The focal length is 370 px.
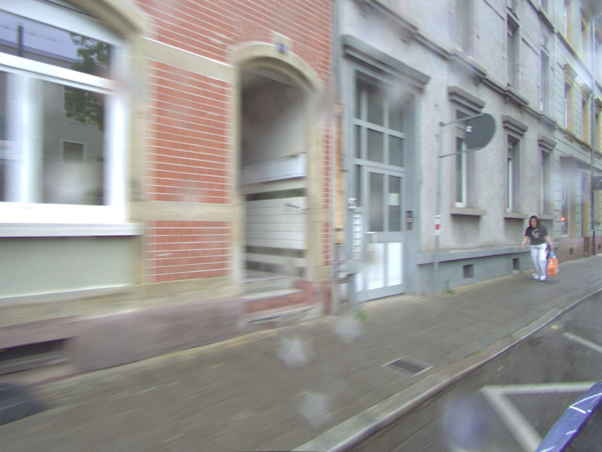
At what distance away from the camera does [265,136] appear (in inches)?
246

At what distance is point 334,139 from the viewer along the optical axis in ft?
18.1

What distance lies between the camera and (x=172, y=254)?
3765mm

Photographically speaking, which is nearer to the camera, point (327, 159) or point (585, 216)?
point (327, 159)

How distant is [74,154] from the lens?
3.34 metres

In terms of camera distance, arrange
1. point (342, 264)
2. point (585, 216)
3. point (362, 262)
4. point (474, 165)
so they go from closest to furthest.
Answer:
point (342, 264), point (362, 262), point (474, 165), point (585, 216)

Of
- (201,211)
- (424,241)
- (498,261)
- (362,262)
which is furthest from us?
(498,261)

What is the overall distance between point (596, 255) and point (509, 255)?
32.9ft

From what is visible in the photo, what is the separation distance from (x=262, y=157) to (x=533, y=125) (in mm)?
9813

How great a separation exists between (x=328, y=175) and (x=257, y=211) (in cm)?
156

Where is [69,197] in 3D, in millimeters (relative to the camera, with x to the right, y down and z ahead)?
(-2139, -251, 3344)

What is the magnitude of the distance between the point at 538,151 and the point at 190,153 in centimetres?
1202

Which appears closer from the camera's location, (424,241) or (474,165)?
(424,241)

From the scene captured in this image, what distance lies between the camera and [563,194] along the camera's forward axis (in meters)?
14.1

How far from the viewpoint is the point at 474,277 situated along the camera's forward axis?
8610 mm

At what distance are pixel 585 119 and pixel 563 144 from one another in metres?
4.11

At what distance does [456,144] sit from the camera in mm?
9117

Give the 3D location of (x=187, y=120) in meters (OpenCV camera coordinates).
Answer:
(-1.21, -1.08, 3.90)

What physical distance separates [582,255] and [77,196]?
18158 millimetres

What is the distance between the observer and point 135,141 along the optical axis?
140 inches

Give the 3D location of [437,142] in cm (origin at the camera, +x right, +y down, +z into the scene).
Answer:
(274, -161, 765)

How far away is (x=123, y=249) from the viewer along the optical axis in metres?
3.46

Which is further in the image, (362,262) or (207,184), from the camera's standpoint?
(362,262)
